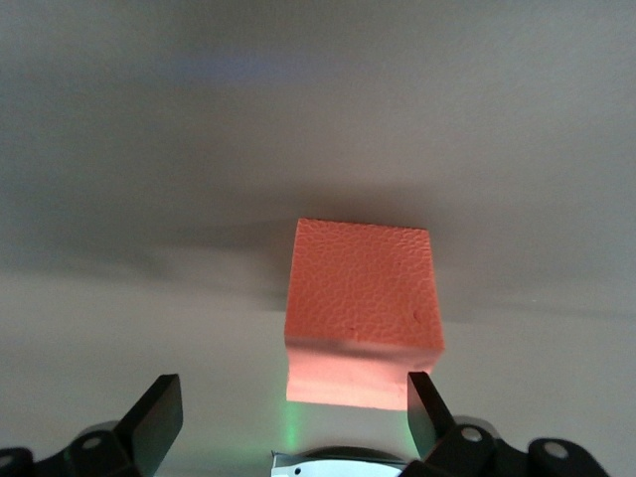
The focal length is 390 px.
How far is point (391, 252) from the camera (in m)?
0.165
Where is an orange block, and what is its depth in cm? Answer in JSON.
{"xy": [363, 325], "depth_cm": 14.0}
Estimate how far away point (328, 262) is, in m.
0.159
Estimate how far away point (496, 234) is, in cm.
17.5
